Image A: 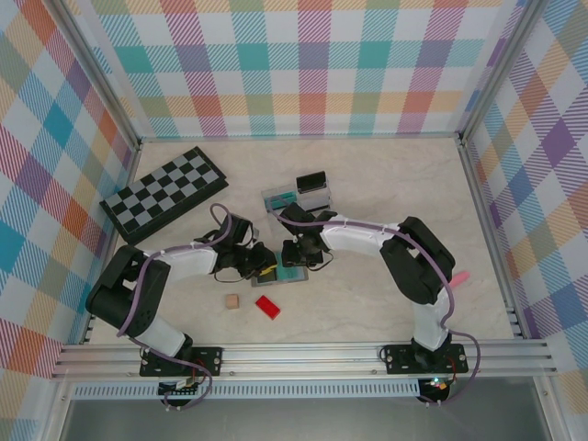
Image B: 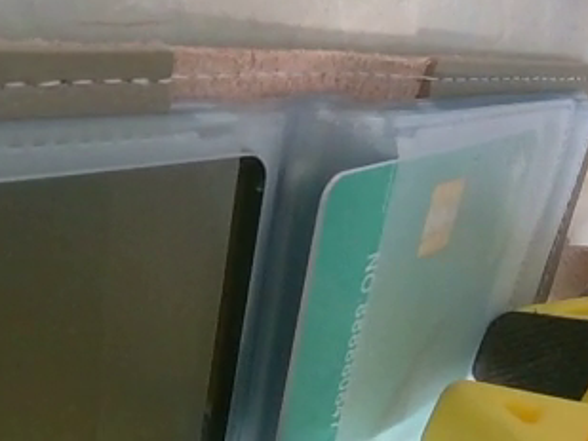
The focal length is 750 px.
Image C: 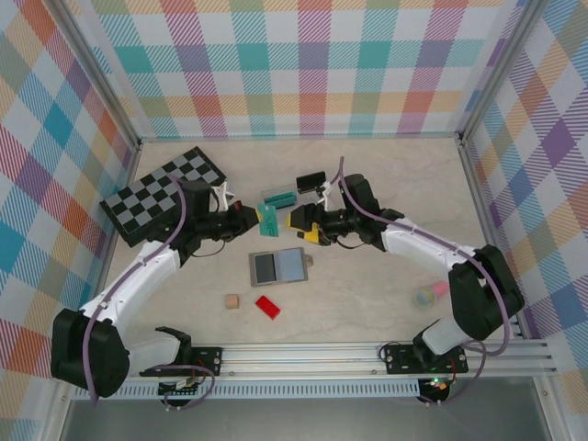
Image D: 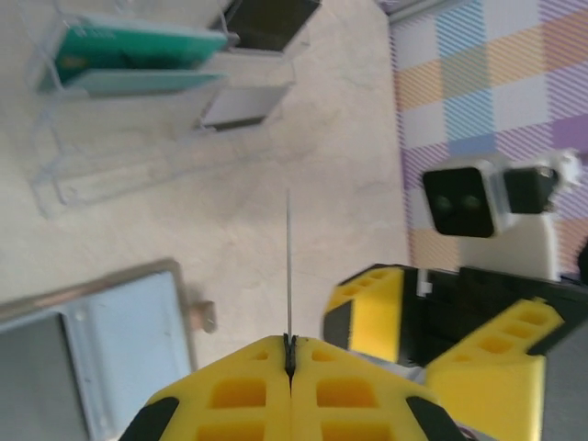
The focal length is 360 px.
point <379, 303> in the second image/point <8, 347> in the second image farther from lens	point <379, 303> in the second image
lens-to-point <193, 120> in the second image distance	7.6 centimetres
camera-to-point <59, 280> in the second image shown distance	6.8 centimetres
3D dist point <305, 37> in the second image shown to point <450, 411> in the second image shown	6.0 centimetres
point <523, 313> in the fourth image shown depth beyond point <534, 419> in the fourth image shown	2.8 centimetres
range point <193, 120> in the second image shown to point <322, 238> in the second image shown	1.9 centimetres
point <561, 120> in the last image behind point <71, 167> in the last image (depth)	39.3 centimetres
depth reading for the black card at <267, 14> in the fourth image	24.2 centimetres
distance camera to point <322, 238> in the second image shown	8.3 centimetres
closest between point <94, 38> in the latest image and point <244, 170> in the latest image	point <94, 38> in the latest image
